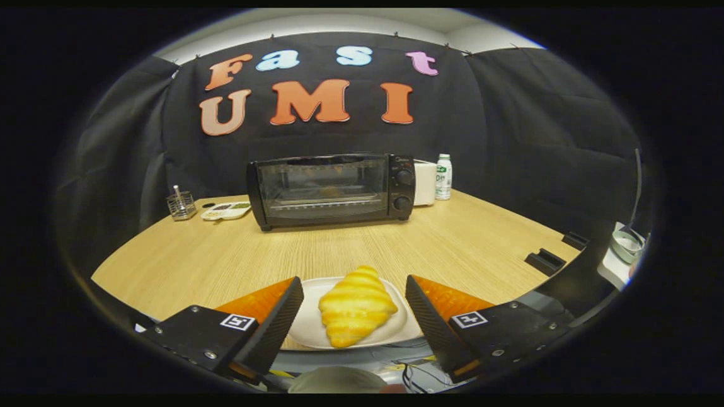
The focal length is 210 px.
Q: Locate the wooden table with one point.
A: (210, 257)
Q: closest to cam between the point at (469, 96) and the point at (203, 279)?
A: point at (203, 279)
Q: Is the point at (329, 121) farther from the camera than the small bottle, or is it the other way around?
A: point at (329, 121)
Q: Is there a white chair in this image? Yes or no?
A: No.
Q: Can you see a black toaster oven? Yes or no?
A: Yes.
